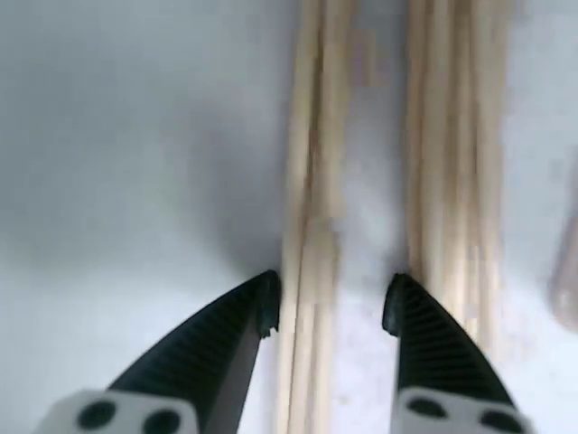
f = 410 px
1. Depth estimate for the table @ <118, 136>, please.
129 mm
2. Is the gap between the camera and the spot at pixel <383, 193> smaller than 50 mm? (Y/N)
N
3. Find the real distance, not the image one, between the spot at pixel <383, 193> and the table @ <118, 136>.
87 mm
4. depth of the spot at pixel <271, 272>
139 mm
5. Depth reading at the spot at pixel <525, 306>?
145 mm
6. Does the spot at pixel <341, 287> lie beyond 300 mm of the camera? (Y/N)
N
